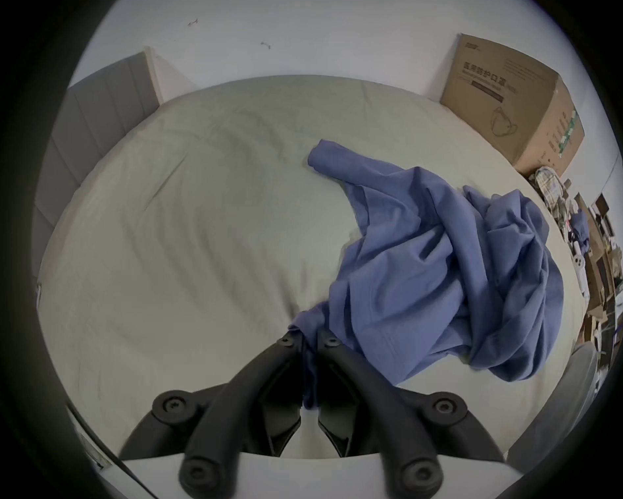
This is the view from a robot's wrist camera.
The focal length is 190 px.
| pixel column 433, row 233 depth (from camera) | 14.9 centimetres |
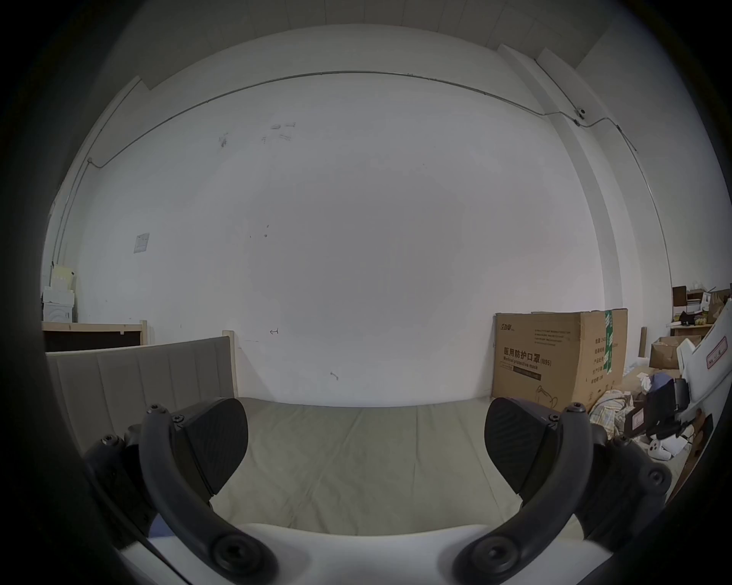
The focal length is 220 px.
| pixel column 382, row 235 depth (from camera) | 116.1 centimetres |
